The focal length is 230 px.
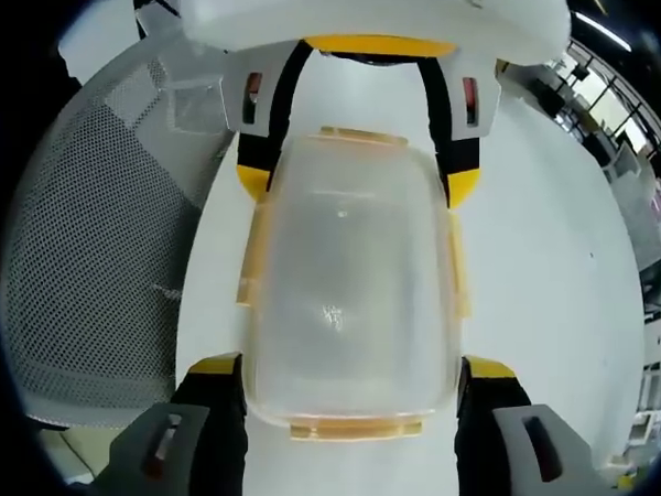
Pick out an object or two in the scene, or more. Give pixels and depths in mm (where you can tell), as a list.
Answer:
- chair (97,263)
- container (355,286): 180 mm

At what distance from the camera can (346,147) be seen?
0.205 metres

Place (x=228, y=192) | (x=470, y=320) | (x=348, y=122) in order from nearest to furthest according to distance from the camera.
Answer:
(x=470, y=320)
(x=228, y=192)
(x=348, y=122)

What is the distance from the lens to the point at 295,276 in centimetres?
17.9

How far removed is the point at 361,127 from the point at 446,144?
0.621 feet

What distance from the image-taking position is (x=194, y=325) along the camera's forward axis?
0.166m

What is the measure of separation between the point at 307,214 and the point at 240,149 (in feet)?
0.300

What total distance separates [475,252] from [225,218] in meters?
0.248

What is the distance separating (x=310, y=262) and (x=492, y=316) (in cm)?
18.2

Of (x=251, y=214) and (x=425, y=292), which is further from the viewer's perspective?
(x=251, y=214)

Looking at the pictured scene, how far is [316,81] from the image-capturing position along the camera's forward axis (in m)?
0.303

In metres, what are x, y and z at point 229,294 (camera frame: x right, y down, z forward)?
(-0.084, 0.038, 0.178)

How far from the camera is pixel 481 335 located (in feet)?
0.565

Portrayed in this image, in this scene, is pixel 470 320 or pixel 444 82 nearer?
pixel 444 82

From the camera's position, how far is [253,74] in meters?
0.078

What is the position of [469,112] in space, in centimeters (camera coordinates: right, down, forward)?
(6.3, -6.4, 8.0)

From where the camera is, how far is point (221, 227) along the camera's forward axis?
0.199m

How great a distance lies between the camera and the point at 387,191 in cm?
20.3
